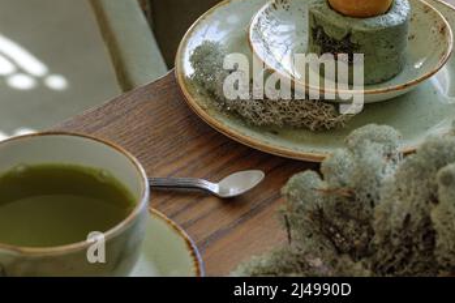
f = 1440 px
What's the span of the moss arrangement at pixel column 260, row 107 along its longest direction in inches? Roughly is fine.
Answer:
4 in
